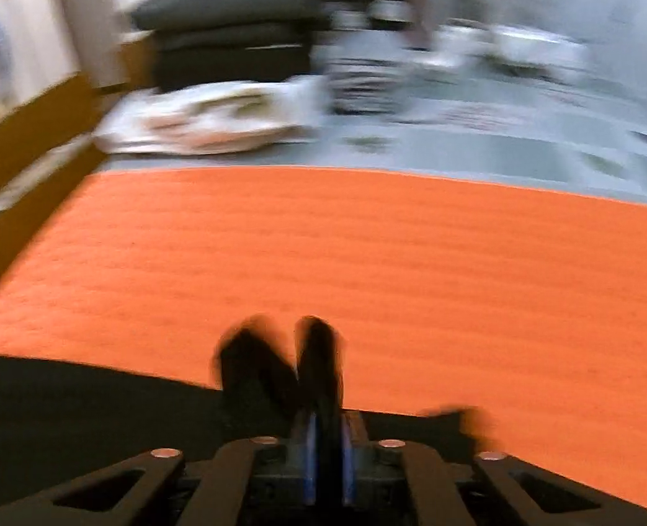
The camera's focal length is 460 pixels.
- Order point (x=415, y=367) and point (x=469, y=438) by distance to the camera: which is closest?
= point (x=469, y=438)
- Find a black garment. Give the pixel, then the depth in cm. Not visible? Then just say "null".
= (x=48, y=425), 28.1 cm
